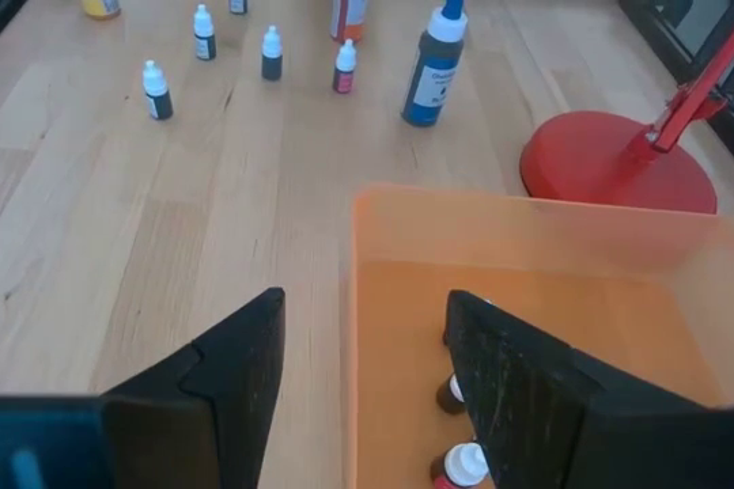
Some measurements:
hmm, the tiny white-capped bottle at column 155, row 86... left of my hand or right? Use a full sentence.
With respect to the fingers, the tiny white-capped bottle at column 155, row 86 is located on the left.

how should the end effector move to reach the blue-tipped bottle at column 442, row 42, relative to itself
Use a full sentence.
Relative to the gripper's fingertips, the blue-tipped bottle at column 442, row 42 is positioned 7.7cm to the right, 8.2cm up and 27.2cm forward.

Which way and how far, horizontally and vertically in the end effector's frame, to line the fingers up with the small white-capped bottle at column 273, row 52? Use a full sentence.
To center the small white-capped bottle at column 273, row 52 on the tool axis, the gripper moves 5.9cm to the left and 7.8cm up.

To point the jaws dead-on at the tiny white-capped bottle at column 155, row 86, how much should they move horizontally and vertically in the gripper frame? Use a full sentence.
Aligning the claw with the tiny white-capped bottle at column 155, row 86 in the gripper frame takes 14.6cm to the left and 5.1cm up.

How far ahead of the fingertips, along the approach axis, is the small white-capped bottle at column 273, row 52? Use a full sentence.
Along the gripper's pointing direction, the small white-capped bottle at column 273, row 52 lies ahead of the fingertips by 34.0cm.

